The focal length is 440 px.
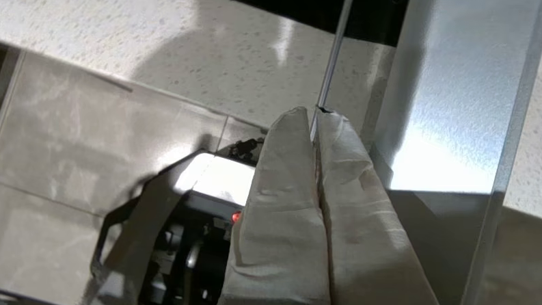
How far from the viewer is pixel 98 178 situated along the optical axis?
1.193 meters

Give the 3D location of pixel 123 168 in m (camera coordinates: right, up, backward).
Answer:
(-0.401, -0.043, -1.192)

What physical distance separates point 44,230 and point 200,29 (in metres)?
1.038

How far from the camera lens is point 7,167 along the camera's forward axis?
1.195 m

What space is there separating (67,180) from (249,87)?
0.977 m

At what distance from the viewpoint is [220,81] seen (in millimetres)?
391

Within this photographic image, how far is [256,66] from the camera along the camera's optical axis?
0.390 metres

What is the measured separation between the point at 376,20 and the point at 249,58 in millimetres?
116

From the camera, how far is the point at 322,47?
38.9 centimetres

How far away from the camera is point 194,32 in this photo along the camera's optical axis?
15.37 inches

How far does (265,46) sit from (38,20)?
205mm

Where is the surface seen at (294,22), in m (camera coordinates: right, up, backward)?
(0.020, 0.114, -0.389)

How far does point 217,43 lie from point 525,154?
29.1cm

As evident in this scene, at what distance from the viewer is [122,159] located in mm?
1193

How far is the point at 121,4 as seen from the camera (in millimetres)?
391

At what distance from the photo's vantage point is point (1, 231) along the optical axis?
3.936 feet

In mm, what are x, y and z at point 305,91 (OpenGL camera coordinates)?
(29, 54, -390)

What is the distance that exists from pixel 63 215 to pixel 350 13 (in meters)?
1.074
